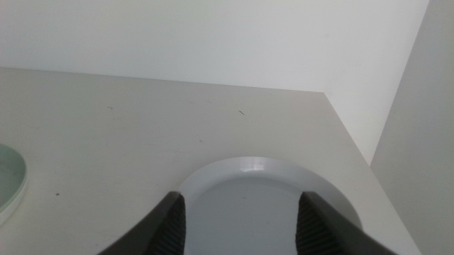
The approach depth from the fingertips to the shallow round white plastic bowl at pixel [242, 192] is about 21 centimetres.
